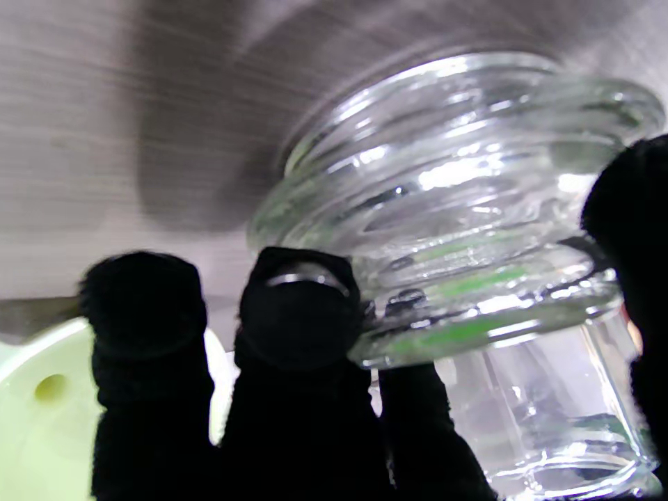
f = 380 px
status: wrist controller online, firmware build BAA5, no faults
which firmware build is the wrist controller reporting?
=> Build BAA5
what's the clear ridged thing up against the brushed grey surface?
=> It's a clear glass piece with rounded ridges, like a jar or a jar lid.
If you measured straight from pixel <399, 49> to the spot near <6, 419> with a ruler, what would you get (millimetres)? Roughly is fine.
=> 221 mm
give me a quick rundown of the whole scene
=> Black gripper fingers are in the foreground, by a clear ridged glass object on a brushed grey surface. Another clear, shiny container is at the lower right, and part of a pale yellow-green item shows at the lower left.
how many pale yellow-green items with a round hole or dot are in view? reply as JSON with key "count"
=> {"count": 1}
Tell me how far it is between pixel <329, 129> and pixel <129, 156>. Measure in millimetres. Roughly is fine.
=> 40 mm
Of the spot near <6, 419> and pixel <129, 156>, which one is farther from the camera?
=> the spot near <6, 419>
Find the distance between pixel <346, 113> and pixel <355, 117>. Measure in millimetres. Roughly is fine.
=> 2 mm
